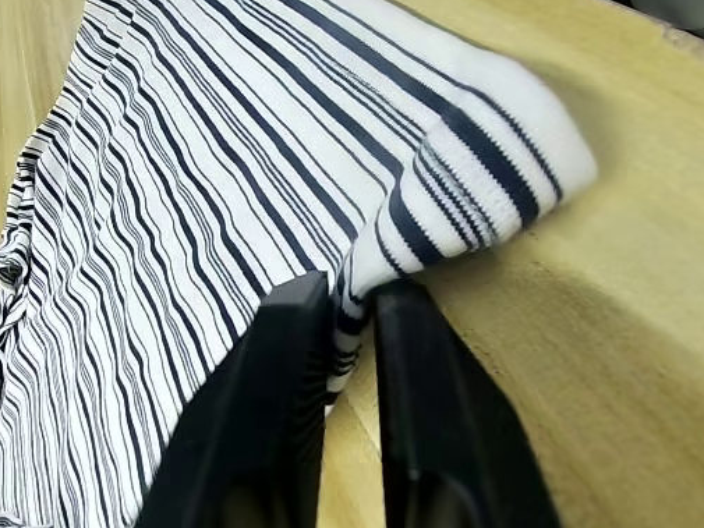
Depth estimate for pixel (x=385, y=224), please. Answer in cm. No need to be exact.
Roughly 8 cm.
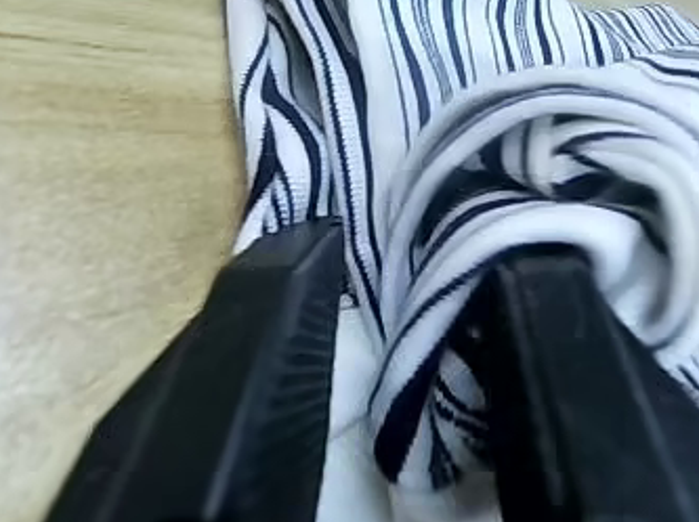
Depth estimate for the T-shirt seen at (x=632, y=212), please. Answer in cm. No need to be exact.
Roughly 8 cm.
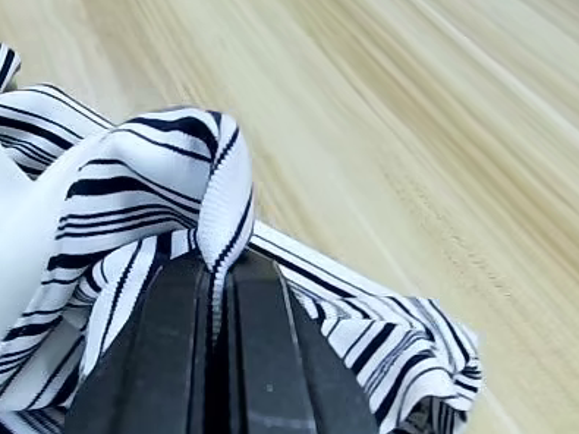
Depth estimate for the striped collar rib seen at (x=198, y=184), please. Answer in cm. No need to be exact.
Roughly 9 cm.
